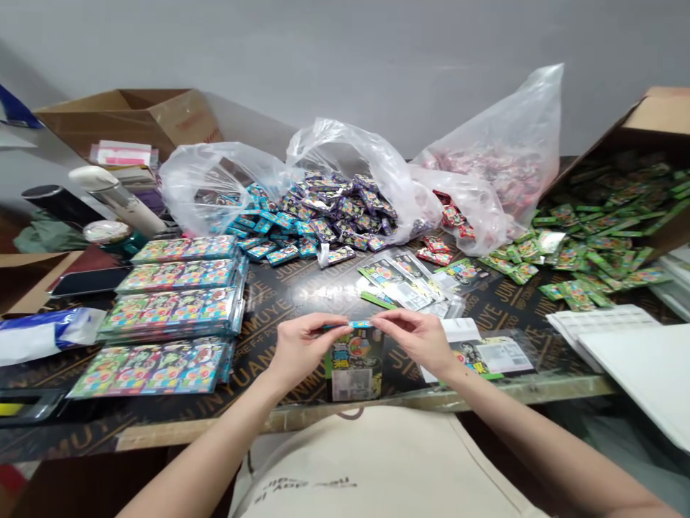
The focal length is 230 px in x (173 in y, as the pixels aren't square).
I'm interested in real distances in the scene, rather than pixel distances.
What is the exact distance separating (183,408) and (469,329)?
54.1 centimetres

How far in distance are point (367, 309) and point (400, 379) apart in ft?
0.574

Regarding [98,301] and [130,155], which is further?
[130,155]

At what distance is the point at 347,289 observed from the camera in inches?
20.91

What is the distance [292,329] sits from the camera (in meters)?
0.263

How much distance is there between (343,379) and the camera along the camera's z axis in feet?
1.126

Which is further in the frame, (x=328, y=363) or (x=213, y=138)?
(x=213, y=138)

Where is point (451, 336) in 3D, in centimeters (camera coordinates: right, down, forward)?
(21.4, 20.7, 45.5)

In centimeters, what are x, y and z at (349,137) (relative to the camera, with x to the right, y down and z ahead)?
(1.1, -38.9, 54.1)

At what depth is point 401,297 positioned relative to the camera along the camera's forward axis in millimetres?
514

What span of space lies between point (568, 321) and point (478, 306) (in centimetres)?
17.8

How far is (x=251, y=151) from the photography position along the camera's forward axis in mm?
549

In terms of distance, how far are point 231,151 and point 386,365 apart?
642mm

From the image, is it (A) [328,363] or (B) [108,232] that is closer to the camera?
(A) [328,363]

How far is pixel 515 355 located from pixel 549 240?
39.1 centimetres

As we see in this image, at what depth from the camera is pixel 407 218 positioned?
578 millimetres

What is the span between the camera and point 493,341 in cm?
45.4

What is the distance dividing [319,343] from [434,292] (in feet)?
1.155

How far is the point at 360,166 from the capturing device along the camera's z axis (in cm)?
81.7

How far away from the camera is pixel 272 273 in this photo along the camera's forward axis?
57.1 centimetres

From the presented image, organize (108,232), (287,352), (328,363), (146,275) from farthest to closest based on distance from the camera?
(108,232)
(146,275)
(328,363)
(287,352)

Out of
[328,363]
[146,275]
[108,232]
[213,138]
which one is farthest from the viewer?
[213,138]

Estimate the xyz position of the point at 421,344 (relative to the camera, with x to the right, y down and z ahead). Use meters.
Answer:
(0.091, 0.136, 0.272)
